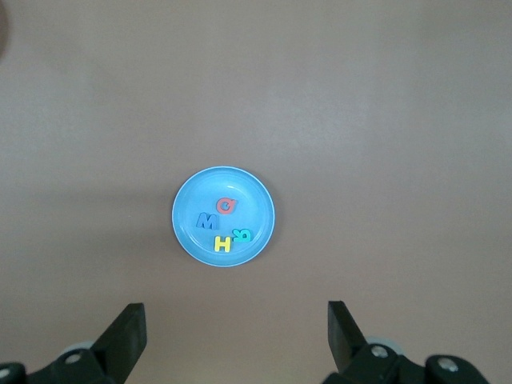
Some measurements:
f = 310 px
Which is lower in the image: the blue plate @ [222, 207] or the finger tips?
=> the finger tips
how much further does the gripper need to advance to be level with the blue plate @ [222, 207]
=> 44.6 centimeters
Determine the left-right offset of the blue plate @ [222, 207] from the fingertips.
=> left 5.4 centimeters
